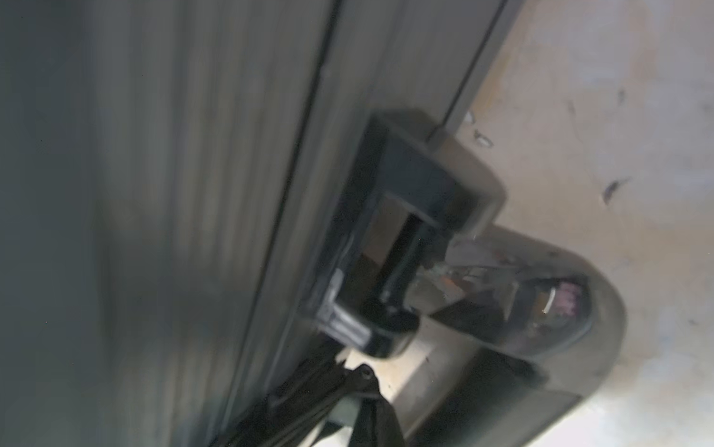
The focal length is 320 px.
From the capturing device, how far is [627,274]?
68mm

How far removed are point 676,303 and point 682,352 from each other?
12 mm

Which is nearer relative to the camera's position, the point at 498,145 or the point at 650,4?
the point at 650,4

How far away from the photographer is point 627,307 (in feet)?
0.23

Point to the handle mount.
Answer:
(403, 222)

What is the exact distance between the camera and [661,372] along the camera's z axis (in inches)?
2.76

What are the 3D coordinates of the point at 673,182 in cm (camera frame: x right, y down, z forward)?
(6.3, -0.8, 5.9)

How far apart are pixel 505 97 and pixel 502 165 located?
1.5 centimetres

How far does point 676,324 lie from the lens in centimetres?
6.6

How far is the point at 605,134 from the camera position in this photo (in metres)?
0.06

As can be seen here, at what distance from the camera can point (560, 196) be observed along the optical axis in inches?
2.77

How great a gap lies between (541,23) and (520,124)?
0.02 metres

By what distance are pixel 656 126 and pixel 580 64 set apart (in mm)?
18

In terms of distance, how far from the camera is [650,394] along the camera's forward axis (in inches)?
2.87

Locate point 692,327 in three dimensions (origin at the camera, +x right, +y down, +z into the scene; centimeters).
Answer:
(7.3, 2.1, 6.4)

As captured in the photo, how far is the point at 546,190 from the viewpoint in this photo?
0.07 metres
